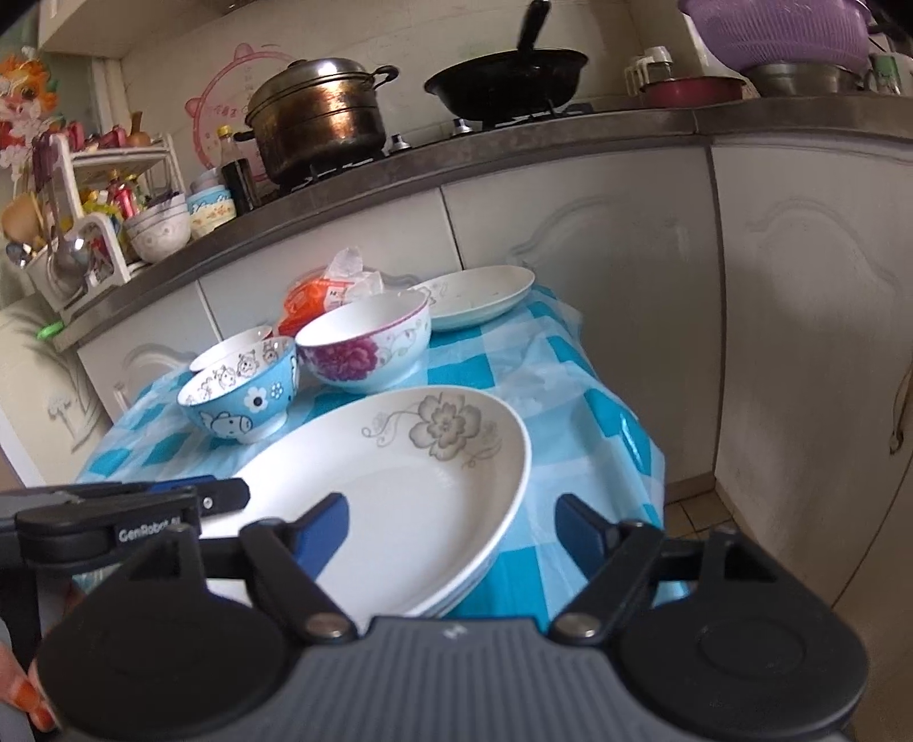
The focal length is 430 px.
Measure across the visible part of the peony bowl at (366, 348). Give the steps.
Physical span ≈ 11.6 cm
Edge pixels: (302, 361), (431, 328)
Span in the image = √((431 - 302)² + (361 - 328)²) = 133 px
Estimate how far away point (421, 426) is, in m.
0.221
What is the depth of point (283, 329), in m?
0.517
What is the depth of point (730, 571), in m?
0.071
